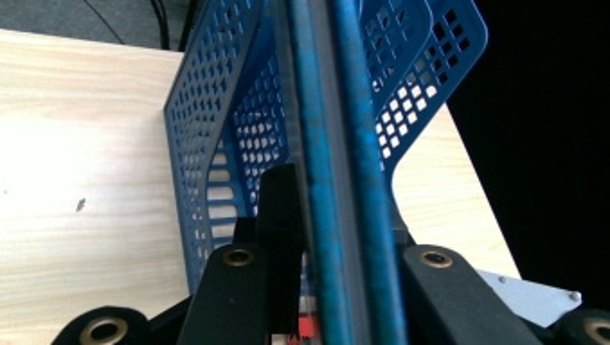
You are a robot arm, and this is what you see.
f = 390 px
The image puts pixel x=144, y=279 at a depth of 39 centimetres.
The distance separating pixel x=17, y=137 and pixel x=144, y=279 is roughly 20 centimetres.
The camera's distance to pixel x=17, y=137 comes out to 39 centimetres.
